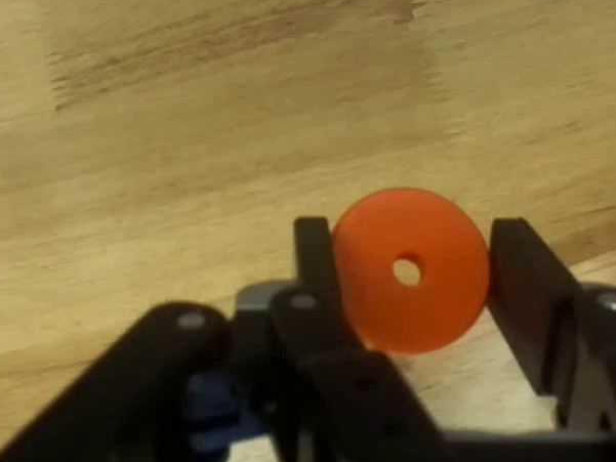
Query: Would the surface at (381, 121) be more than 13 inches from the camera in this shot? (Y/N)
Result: N
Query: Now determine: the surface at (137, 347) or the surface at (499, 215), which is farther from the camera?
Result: the surface at (499, 215)
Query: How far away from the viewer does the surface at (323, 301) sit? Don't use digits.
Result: five inches
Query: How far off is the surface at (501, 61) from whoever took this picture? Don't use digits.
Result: ten inches
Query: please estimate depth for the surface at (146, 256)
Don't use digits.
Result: ten inches
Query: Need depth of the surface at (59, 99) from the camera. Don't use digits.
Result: ten inches
